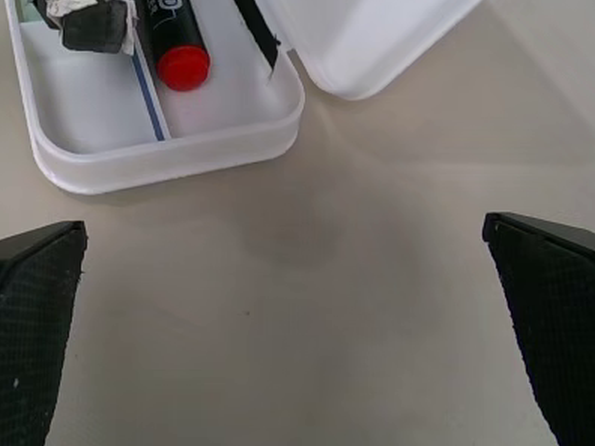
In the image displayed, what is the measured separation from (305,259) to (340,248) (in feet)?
0.039

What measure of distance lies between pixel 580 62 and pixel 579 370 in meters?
0.217

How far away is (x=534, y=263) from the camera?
0.092 meters

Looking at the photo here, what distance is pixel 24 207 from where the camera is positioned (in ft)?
0.561

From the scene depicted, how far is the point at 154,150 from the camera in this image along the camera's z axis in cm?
17.1

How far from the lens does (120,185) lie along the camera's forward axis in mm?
176

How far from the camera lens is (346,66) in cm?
19.2

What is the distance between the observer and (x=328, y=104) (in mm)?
217

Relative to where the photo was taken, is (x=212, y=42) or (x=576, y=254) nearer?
(x=576, y=254)

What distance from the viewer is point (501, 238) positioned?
0.340 ft

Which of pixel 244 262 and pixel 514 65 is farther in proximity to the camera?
pixel 514 65

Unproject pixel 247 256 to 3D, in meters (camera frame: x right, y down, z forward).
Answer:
(-0.015, 0.010, 0.176)

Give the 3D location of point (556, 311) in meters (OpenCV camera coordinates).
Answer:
(0.035, 0.012, 0.086)

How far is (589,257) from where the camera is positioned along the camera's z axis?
78 millimetres

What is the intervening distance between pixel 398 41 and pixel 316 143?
45 mm

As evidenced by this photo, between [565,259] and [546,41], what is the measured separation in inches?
8.38

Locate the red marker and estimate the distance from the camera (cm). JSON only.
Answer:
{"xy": [173, 17], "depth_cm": 19.7}
